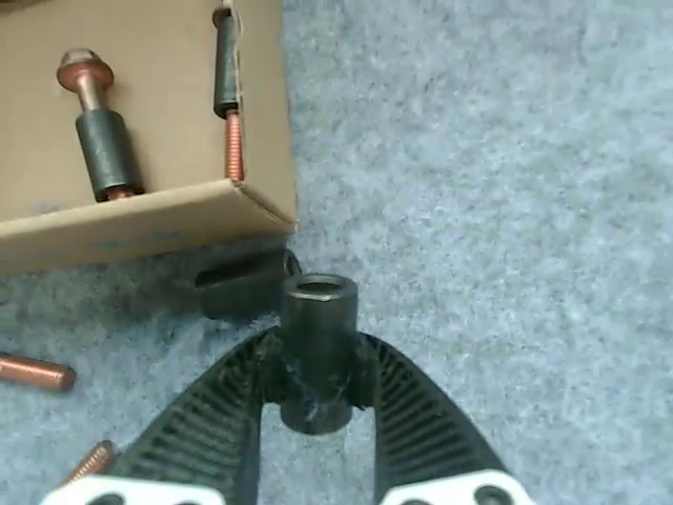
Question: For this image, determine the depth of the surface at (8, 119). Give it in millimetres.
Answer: 214 mm

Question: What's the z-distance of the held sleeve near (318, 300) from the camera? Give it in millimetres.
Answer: 104 mm

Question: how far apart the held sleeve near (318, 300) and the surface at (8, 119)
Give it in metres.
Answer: 0.197 m

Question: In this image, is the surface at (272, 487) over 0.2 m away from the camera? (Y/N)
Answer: N

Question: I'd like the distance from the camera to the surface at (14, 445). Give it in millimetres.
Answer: 190 mm

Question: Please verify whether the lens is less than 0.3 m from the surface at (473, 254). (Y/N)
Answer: Y

